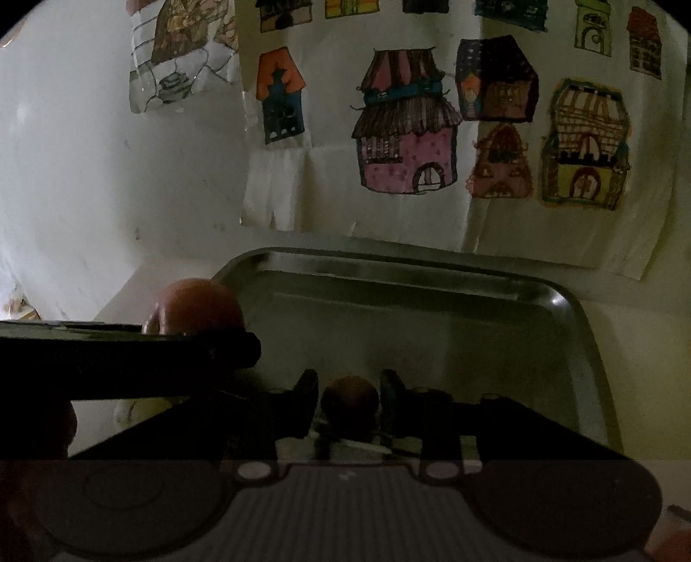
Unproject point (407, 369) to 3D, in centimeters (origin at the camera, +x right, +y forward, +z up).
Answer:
(3.7, 19.8, -4.5)

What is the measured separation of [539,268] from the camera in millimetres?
236

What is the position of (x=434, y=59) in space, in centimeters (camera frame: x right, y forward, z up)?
(5.9, 16.9, 16.4)

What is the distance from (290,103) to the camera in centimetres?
21.7

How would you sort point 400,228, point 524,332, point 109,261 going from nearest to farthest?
1. point 524,332
2. point 400,228
3. point 109,261

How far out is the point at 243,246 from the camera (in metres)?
0.313

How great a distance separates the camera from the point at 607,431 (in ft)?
0.407

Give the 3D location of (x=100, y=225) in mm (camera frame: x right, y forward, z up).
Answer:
(-368, 360, 108)

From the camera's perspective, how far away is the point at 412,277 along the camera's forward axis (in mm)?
262

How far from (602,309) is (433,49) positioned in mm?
254

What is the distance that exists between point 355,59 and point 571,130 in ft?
0.540

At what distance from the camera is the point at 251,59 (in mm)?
197

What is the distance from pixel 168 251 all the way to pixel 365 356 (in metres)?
0.290

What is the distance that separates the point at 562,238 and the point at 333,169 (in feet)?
0.632

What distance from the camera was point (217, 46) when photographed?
0.639 feet

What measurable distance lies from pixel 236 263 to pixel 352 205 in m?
0.120

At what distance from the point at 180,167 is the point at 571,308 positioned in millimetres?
382

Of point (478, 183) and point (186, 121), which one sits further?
point (186, 121)

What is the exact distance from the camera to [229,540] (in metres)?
0.035

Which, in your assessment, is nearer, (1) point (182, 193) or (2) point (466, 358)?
(2) point (466, 358)

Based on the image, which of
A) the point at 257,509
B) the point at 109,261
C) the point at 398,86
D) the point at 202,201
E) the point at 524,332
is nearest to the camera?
the point at 257,509

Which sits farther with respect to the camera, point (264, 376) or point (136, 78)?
point (136, 78)

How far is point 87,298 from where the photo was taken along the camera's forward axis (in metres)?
0.493
